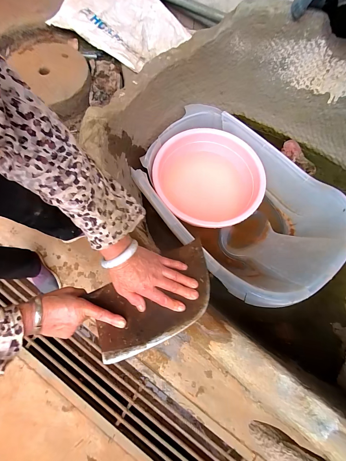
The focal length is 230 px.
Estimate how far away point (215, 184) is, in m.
0.765
